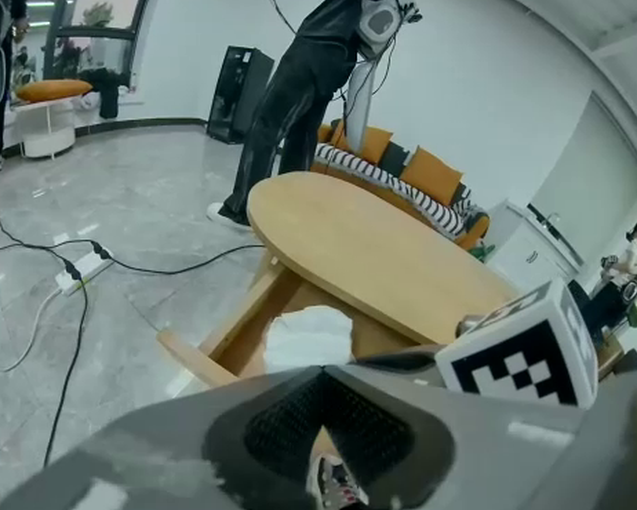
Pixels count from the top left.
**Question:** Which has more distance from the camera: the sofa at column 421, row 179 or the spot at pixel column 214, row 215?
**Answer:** The sofa at column 421, row 179.

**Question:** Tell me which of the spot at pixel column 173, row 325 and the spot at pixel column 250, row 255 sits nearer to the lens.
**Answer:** The spot at pixel column 173, row 325.

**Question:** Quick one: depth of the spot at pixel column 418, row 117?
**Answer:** 164.0 centimeters.

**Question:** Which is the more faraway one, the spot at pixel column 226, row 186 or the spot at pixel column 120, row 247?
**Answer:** The spot at pixel column 226, row 186.

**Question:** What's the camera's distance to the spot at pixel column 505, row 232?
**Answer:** 148.8 centimeters.

